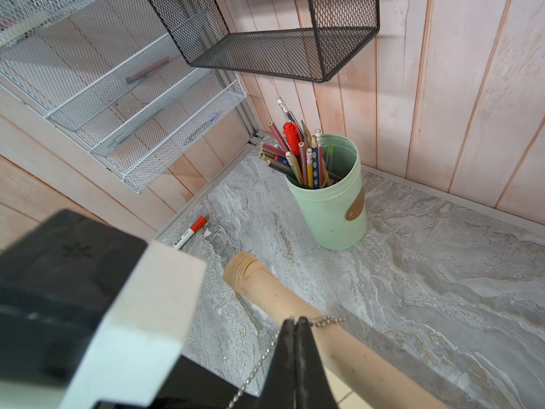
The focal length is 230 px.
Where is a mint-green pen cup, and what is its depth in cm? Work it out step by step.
Location: (331, 206)
Opposite edges: (293, 196), (363, 189)
Size in the image = √((363 − 293)² + (196 − 189)²) = 70 px
Actual size ≈ 9.9 cm
Distance = focal length × actual size / size in the image = 230 × 9.9 / 70 = 32.5 cm
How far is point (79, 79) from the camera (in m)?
0.439
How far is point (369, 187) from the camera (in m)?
0.461
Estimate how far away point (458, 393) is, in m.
0.261
